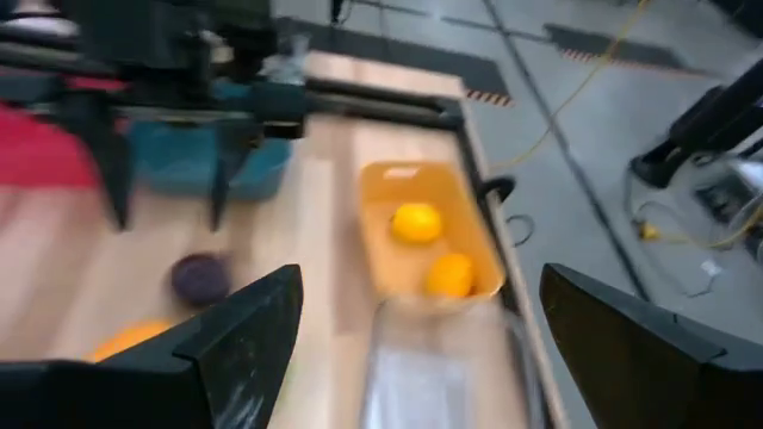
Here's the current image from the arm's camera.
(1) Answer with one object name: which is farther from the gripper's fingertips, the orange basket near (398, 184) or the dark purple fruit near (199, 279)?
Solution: orange basket
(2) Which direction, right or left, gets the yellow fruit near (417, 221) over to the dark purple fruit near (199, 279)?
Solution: left
